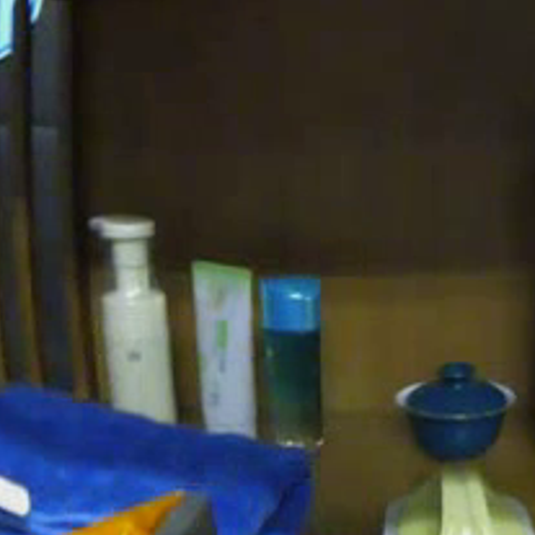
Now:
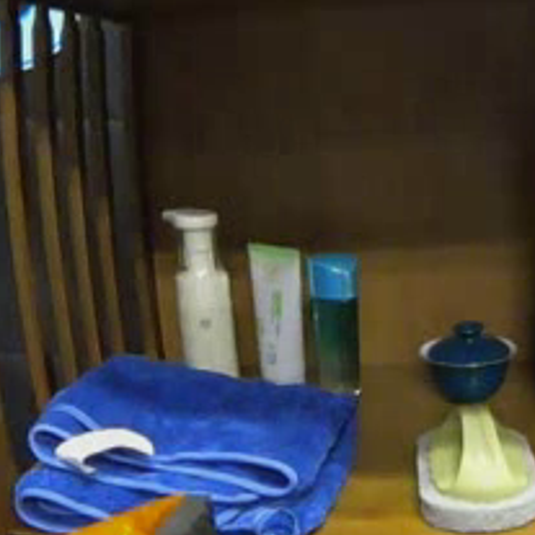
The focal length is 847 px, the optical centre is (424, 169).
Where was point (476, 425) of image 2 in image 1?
[462, 493]
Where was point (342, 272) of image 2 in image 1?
[303, 298]
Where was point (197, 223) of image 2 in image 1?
[129, 233]
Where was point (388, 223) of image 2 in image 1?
[364, 245]
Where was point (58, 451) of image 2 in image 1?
out of view
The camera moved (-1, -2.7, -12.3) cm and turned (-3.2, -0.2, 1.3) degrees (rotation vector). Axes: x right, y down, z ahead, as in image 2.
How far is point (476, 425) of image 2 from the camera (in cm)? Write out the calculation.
Match in image 1: (462, 493)
Lens distortion: too large to triangulate
Depth by eye: about 48.6 cm
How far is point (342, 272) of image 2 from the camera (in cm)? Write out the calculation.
Match in image 1: (303, 298)
Lens distortion: too large to triangulate
Depth by eye: about 63.4 cm
